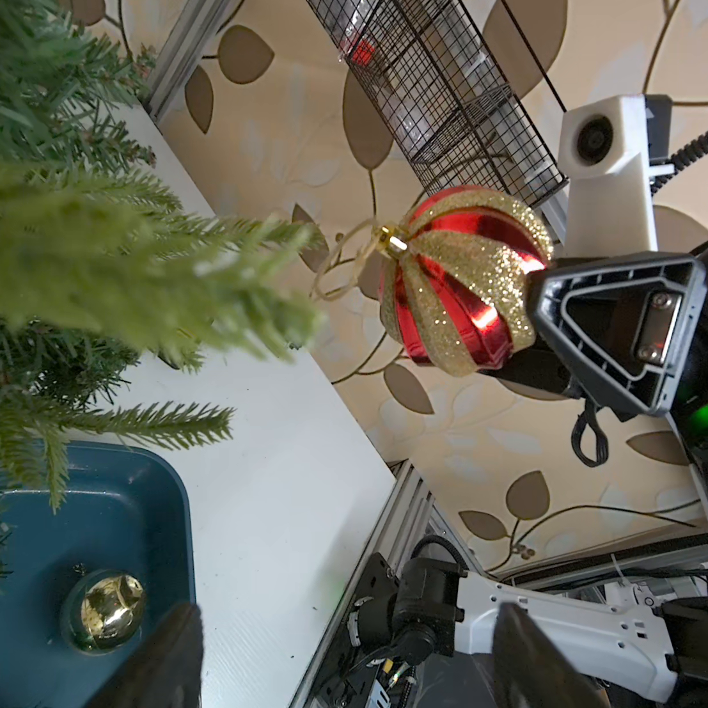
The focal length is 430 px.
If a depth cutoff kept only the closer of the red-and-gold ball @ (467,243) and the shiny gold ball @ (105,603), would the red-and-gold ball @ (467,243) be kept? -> Yes.
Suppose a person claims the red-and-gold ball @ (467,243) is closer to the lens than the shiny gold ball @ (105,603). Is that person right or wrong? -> Right.
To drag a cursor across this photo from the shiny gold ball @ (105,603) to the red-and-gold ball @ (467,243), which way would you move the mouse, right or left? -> Right.
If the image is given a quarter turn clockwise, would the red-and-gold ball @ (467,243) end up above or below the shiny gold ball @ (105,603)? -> Below.
